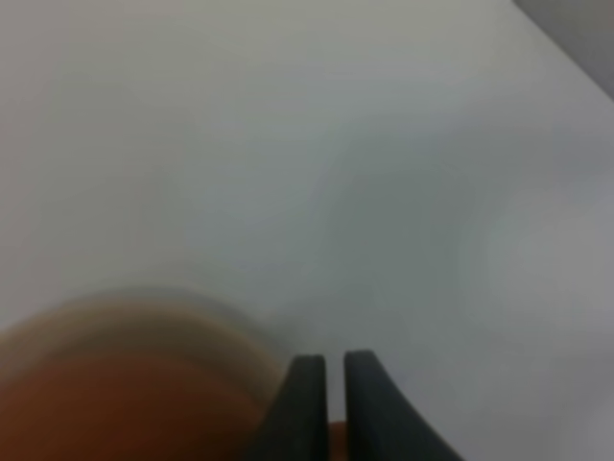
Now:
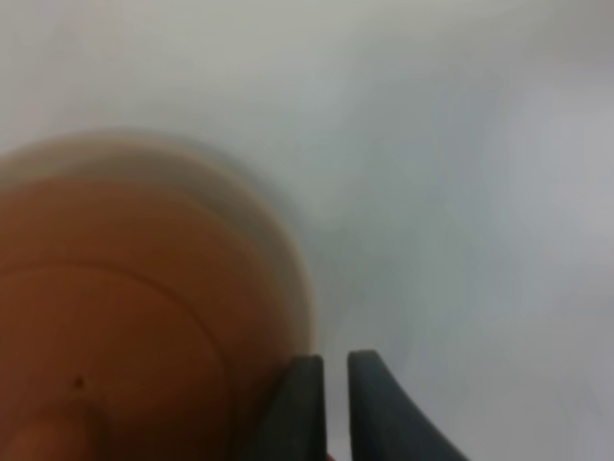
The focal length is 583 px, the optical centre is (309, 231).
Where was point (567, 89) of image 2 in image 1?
[592, 253]
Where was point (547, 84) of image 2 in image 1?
[573, 247]
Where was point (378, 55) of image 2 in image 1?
[423, 212]
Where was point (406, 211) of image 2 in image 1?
[444, 360]
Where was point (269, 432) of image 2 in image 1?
on the gripper
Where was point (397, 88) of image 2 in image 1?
[439, 243]
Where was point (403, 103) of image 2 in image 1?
[444, 257]
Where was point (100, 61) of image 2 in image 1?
[171, 205]
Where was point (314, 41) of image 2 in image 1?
[365, 197]
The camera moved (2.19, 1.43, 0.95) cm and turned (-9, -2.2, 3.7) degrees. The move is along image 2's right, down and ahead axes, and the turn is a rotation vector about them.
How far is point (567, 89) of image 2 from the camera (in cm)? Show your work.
In image 1: (592, 253)
Lens distortion: small
With the camera's turn undone = (592, 253) rotated by (9, 2.2, -3.7) degrees = (621, 141)
Disparity in x = 621 - 567 = 54 px
Pixels from centre = 621 - 309 = 312 px
Depth = (focal length * move right - pixels from centre * move ahead) / disparity = (583 * 2.19 - 312 * 0.95) / 54 = (1276.77 - 296.4) / 54 = 980.37 / 54 = 18.2 cm
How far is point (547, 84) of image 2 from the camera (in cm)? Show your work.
In image 1: (573, 247)
Lens distortion: small
With the camera's turn undone = (573, 247) rotated by (9, 2.2, -3.7) degrees = (601, 136)
Disparity in x = 601 - 547 = 54 px
Pixels from centre = 601 - 309 = 292 px
Depth = (focal length * move right - pixels from centre * move ahead) / disparity = (583 * 2.19 - 292 * 0.95) / 54 = (1276.77 - 277.4) / 54 = 999.37 / 54 = 18.5 cm
